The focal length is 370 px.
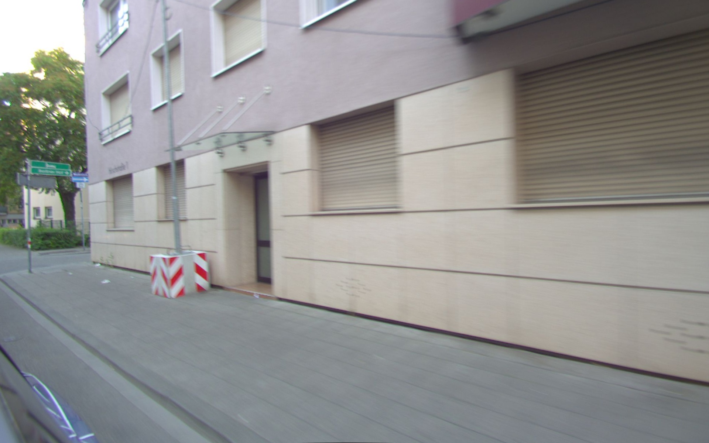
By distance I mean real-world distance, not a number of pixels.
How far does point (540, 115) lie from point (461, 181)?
982 millimetres

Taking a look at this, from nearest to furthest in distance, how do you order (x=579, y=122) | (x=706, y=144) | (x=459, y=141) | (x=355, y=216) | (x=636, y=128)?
1. (x=706, y=144)
2. (x=636, y=128)
3. (x=579, y=122)
4. (x=459, y=141)
5. (x=355, y=216)

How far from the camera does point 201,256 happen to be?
23.9ft

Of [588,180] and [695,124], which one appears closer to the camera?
[695,124]

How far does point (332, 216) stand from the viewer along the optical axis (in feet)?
17.2

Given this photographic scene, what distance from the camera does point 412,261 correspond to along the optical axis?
14.4ft

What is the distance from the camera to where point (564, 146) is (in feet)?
11.7

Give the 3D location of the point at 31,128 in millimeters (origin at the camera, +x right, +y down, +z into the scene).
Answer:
(-19902, -5608, 23069)

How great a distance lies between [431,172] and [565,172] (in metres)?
1.33

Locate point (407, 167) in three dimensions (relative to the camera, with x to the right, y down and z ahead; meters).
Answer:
(0.70, -0.61, 4.39)

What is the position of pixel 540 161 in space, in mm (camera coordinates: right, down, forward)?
(1943, -579, 3730)

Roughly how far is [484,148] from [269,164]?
12.9ft

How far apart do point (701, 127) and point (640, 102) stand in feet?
1.53

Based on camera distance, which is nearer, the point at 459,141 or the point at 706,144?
the point at 706,144

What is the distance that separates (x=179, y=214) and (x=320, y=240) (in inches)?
142

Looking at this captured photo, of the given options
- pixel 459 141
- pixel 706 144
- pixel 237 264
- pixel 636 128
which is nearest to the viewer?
pixel 706 144

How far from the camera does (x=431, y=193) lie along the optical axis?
4.20m

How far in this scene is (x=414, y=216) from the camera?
4357 mm

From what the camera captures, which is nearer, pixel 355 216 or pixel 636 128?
pixel 636 128

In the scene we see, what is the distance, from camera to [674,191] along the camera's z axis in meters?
3.07

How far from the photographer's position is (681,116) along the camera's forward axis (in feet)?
9.91

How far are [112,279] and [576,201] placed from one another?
10.4m

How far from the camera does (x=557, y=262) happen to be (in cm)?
338
